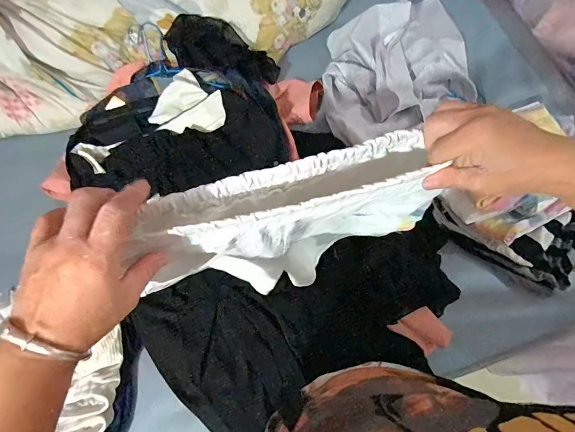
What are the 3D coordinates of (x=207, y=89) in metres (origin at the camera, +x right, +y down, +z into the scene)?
(-0.176, -0.278, 0.781)

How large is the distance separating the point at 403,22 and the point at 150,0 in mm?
596

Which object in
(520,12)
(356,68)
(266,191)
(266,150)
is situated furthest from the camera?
(520,12)

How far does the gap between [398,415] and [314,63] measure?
2.760 ft

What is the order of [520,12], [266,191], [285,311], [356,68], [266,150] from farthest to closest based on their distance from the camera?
1. [520,12]
2. [356,68]
3. [266,150]
4. [285,311]
5. [266,191]

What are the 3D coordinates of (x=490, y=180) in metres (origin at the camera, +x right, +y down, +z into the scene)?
(0.174, -0.031, 0.304)

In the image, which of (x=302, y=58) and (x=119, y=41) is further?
(x=302, y=58)

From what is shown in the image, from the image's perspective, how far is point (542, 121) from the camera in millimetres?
679

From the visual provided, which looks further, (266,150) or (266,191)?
(266,150)

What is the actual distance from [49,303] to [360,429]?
0.224m

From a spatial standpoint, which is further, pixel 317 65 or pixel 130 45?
pixel 317 65

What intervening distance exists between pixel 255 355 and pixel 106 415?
26.7cm

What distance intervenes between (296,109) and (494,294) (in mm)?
568

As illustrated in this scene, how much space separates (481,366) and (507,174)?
55.0cm

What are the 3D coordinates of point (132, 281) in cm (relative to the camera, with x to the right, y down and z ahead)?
(-12.3, 5.2, 28.1)

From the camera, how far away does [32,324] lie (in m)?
0.237

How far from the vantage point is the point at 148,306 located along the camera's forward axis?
0.668m

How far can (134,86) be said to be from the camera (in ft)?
2.563

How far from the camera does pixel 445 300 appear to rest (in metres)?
0.676

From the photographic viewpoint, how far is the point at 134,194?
0.875 feet

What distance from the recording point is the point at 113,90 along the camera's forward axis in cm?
79.1

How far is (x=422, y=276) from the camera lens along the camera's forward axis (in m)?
0.672

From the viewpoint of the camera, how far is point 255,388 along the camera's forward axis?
0.615m
